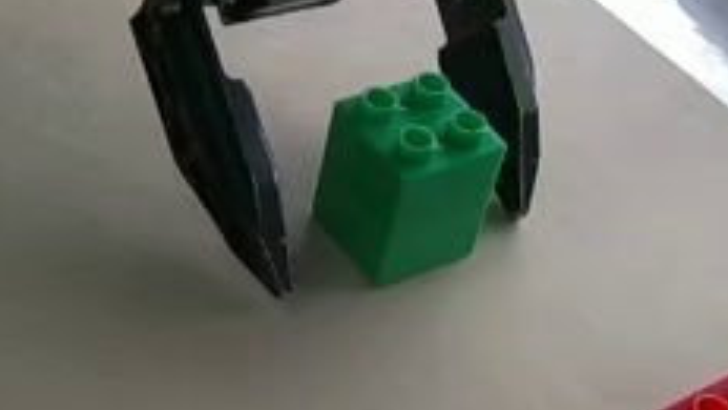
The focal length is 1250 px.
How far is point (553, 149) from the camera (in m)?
0.356
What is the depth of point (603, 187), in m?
0.348
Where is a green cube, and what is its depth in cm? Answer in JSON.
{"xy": [414, 159], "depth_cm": 28.4}
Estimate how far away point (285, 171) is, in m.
0.333
